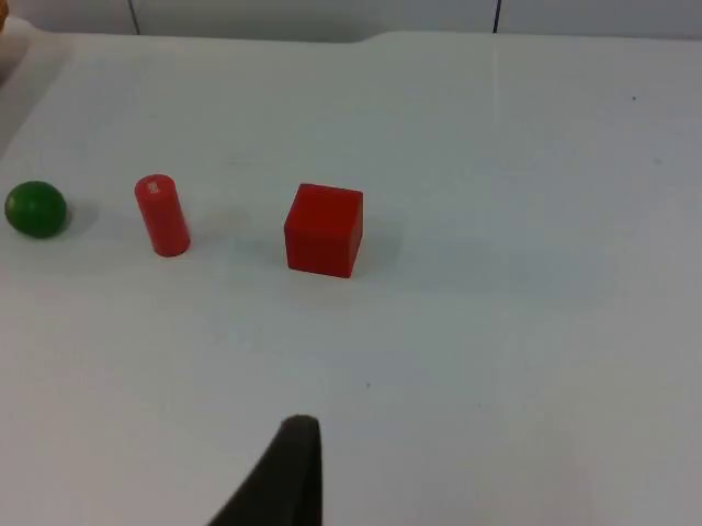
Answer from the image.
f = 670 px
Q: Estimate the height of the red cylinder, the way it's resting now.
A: About 0.062 meters
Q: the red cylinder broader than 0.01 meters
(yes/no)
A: Yes
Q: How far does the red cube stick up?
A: About 0.049 meters
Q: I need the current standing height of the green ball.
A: About 0.043 meters
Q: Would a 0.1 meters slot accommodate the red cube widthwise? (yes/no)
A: Yes
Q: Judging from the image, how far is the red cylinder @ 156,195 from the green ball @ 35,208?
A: About 0.104 meters
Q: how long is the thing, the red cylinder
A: About 0.065 meters
